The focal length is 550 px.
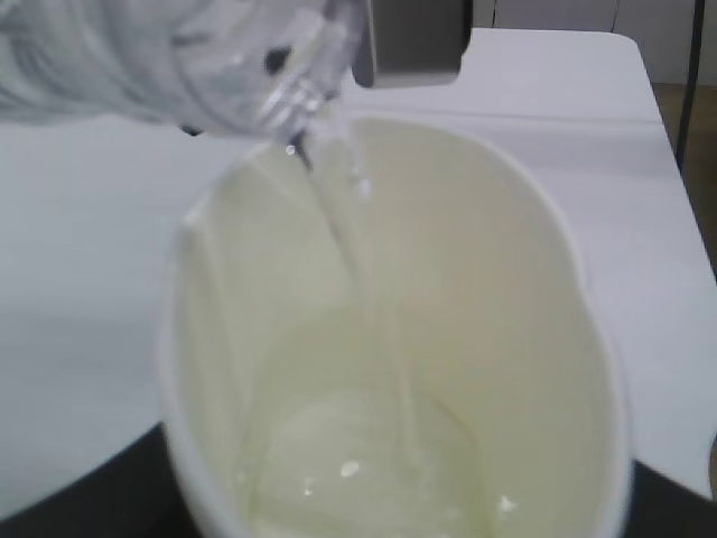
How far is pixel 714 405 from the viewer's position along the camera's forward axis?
21.1 cm

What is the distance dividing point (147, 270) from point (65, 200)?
97 millimetres

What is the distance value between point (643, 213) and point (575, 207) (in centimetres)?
3.5

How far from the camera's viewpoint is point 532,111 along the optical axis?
39.7 centimetres

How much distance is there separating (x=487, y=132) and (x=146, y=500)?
347 mm

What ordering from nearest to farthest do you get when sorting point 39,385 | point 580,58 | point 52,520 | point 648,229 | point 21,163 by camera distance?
point 52,520
point 39,385
point 648,229
point 21,163
point 580,58

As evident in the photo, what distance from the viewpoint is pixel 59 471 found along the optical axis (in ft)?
0.657

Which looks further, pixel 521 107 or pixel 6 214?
pixel 521 107

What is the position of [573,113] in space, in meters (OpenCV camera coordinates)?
(0.151, -0.097, 0.392)

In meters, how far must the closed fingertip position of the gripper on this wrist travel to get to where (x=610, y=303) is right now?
0.173

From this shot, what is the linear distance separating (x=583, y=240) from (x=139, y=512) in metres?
0.265

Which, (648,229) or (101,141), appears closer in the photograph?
(648,229)

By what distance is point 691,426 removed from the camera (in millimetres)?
204

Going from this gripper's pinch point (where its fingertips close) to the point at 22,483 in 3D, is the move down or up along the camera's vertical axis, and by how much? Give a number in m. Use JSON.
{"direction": "down", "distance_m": 0.047}

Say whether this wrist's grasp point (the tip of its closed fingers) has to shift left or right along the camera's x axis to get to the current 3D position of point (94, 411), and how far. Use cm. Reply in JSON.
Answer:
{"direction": "left", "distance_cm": 10.7}

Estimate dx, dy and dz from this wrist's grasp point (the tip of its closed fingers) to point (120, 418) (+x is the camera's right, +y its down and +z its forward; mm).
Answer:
(-95, 30, 96)

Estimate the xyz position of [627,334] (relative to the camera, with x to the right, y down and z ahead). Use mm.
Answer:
(115, 36, 238)

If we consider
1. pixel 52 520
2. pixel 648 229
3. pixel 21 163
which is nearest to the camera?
pixel 52 520

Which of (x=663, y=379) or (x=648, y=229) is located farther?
(x=648, y=229)

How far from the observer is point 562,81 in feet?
1.416

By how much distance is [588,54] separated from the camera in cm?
46.9

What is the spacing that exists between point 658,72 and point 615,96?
1.444 meters

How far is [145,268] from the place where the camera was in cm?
28.6

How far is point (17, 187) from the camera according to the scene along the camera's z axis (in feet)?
1.154

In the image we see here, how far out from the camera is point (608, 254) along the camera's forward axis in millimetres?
277

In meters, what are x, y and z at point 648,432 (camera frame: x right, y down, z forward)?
(0.106, 0.066, 0.203)
